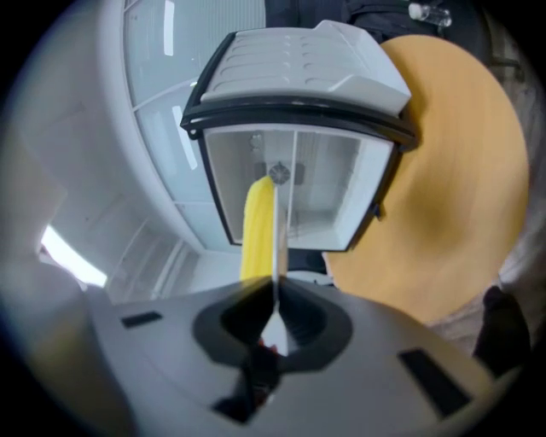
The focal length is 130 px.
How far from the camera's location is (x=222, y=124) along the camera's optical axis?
204 millimetres

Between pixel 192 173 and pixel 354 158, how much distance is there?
4.095ft

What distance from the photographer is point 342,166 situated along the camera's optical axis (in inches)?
16.63

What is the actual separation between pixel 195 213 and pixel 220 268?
103.5cm

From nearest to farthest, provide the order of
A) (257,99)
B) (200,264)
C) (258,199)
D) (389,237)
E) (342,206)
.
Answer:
1. (258,199)
2. (257,99)
3. (389,237)
4. (342,206)
5. (200,264)

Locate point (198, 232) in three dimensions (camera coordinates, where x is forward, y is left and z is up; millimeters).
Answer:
(1738, 1131, -253)

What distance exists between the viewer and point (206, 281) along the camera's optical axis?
1.821 meters

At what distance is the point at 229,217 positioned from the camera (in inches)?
15.34

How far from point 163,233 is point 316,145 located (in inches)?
105.54

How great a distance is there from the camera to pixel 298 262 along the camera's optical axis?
4.541 feet

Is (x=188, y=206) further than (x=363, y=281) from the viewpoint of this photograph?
Yes

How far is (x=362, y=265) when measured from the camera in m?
0.368

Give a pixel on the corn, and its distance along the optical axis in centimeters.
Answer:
(257,224), 13.1 centimeters

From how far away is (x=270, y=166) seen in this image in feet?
1.533

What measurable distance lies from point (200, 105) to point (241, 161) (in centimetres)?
26.7

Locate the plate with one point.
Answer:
(278,248)

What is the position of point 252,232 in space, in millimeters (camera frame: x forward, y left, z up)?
(130, 22, -18)

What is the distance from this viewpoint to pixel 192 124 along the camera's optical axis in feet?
0.601

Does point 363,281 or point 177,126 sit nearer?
point 363,281
